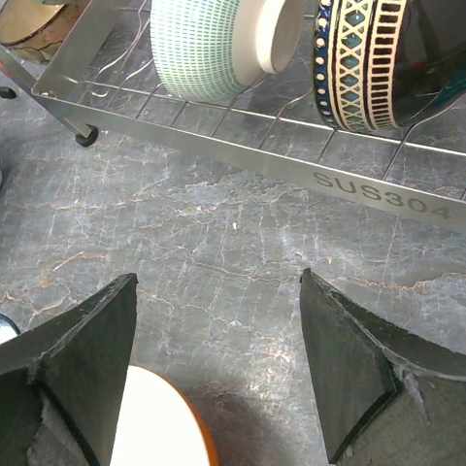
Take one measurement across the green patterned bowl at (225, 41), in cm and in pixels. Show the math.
Actual size ~ 8.7 cm
Opposite edges: (152, 50), (294, 50)
Size in pixels = 294 - 152 = 142 px
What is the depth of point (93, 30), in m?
0.370
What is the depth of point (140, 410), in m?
0.225
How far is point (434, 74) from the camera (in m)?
0.170
